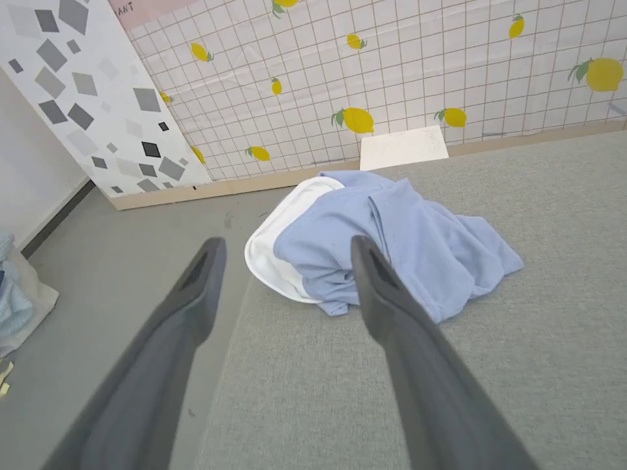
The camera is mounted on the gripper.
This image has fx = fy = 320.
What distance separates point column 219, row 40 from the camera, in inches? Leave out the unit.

31.5

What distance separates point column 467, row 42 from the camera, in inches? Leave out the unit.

30.4

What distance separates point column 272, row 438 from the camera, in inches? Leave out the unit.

11.1

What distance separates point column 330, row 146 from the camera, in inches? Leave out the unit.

39.8

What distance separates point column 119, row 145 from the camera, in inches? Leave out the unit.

42.2

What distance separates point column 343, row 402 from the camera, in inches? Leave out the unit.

11.2

